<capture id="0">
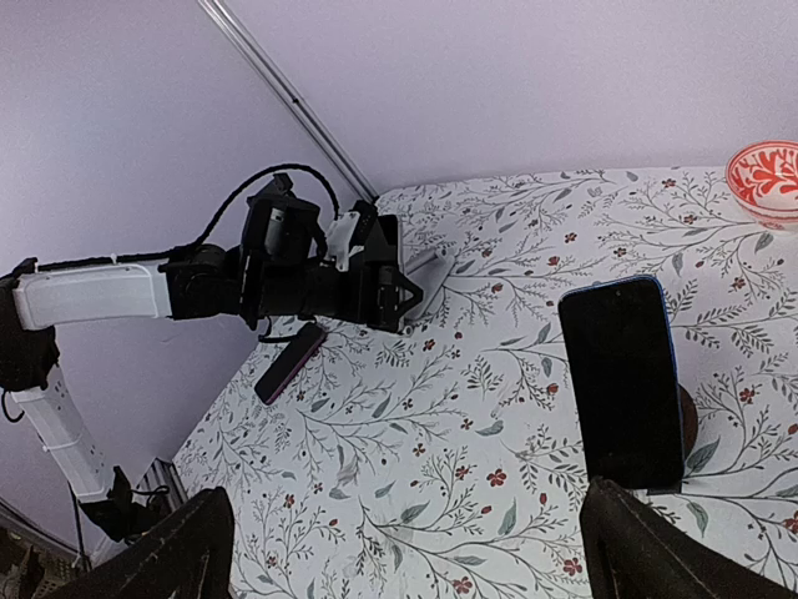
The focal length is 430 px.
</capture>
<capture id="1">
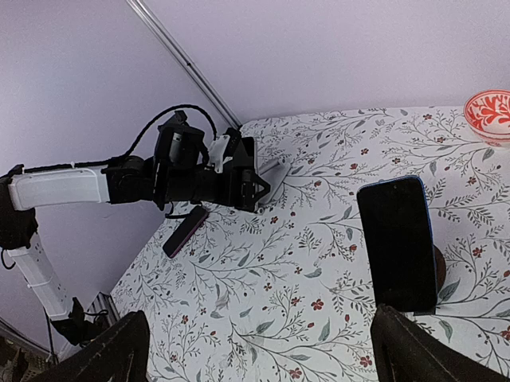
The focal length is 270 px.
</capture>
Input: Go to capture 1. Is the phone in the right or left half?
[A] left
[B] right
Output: B
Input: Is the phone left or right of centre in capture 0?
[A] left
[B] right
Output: B
